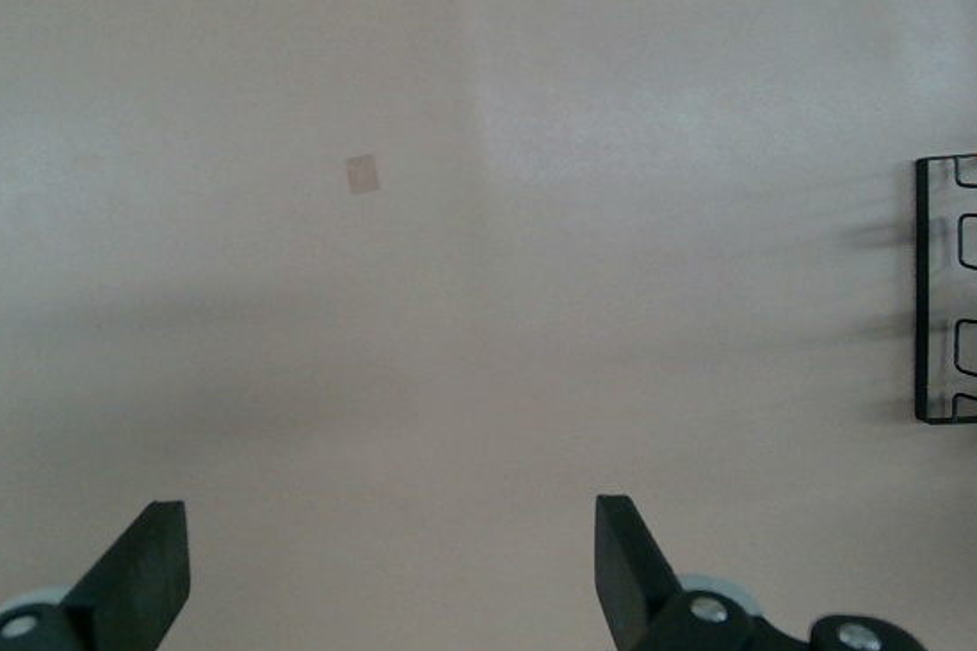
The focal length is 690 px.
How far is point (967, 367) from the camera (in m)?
0.585
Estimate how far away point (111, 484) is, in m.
0.576
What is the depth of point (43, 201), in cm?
56.0
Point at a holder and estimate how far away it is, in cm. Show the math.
Pixel: (958, 287)
Endpoints: (957, 155), (957, 422)
Apparent size = 422 − 155 = 267 px
Physical size ≈ 22.8 cm
Depth = focal length × physical size ÷ apparent size = 690 × 22.8 ÷ 267 = 58.9 cm
